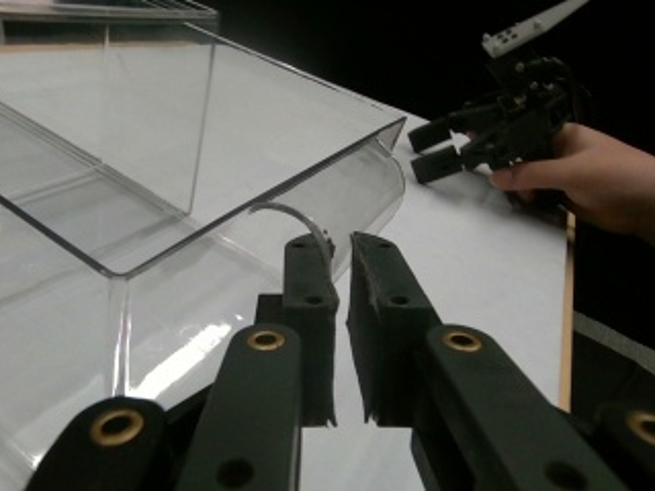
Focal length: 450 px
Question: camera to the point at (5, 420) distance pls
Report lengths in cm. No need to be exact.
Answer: 14 cm

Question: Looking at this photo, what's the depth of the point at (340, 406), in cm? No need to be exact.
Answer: 18 cm

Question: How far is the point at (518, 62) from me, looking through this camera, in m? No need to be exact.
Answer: 0.37 m

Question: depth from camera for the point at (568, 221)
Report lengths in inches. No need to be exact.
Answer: 17 in

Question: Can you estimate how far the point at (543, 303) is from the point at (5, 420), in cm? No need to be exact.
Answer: 29 cm

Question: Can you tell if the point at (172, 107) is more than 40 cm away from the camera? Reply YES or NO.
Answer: NO

